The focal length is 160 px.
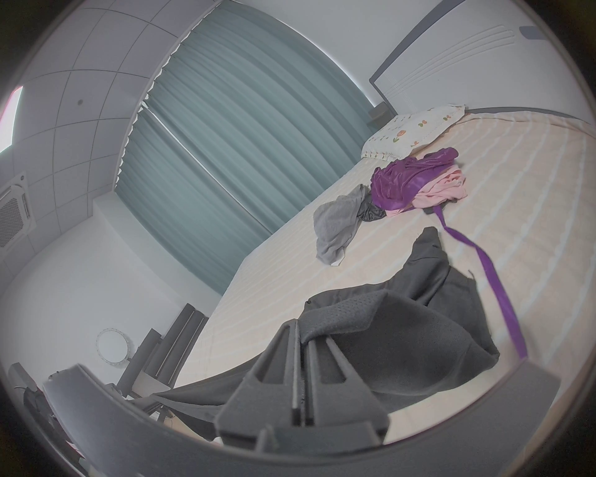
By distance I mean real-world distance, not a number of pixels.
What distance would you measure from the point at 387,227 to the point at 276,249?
0.763 meters

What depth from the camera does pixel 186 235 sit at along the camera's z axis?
2.044 meters

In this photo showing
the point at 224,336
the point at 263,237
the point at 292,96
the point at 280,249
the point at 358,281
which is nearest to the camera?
the point at 358,281

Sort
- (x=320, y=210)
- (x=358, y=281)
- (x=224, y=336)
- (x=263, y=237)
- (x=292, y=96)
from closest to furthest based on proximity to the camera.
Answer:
(x=358, y=281) → (x=320, y=210) → (x=224, y=336) → (x=292, y=96) → (x=263, y=237)

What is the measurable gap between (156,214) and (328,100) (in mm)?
2675

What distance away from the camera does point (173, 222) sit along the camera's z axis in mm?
1951

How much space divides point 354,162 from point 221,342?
1763 millimetres

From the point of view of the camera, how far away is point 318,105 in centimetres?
122.7

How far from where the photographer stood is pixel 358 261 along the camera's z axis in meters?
0.410

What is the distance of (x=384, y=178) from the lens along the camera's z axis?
42.0 cm

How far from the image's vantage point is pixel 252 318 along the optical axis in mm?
598

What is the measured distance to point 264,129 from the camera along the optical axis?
1363 millimetres

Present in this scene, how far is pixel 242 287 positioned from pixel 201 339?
1.449 feet

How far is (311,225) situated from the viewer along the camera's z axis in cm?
89.2

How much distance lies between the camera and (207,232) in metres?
1.988

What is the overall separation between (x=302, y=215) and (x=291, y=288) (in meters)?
0.774

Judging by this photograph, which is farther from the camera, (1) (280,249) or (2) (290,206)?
(2) (290,206)

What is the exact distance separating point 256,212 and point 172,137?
140.4 centimetres

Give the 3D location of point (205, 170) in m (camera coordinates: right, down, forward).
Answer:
(-1.048, -0.777, 1.588)

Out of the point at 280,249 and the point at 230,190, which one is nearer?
the point at 280,249

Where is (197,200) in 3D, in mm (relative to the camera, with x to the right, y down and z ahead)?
(-1239, -468, 1773)

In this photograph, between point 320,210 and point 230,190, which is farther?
point 230,190

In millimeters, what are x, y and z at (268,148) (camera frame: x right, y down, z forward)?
(-293, -889, 1458)
